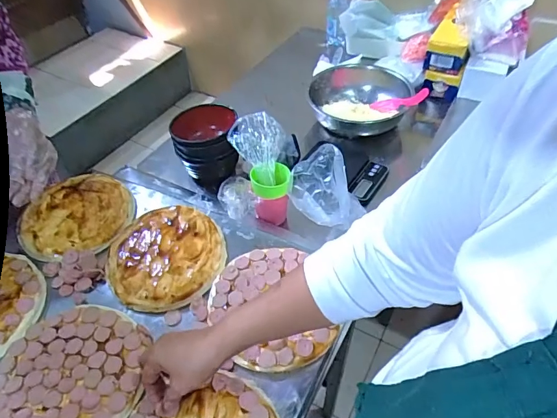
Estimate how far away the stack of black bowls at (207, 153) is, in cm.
89.8
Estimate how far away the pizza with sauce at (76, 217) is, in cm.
76.1
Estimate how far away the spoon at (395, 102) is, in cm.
97.5
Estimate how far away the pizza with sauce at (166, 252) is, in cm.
68.2
